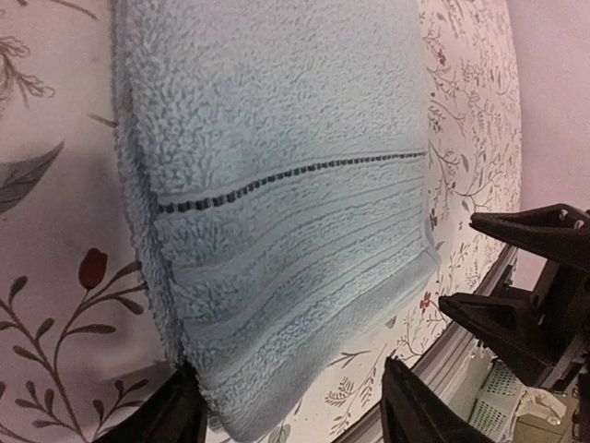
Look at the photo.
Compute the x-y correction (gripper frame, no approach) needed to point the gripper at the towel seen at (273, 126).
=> The gripper should go 0.3in to the left and 2.8in up.
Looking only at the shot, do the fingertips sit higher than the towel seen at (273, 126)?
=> No.
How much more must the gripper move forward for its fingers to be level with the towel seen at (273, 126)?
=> Around 1.6in to go.
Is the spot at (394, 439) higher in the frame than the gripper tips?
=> No.
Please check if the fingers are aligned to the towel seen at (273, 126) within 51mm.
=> no
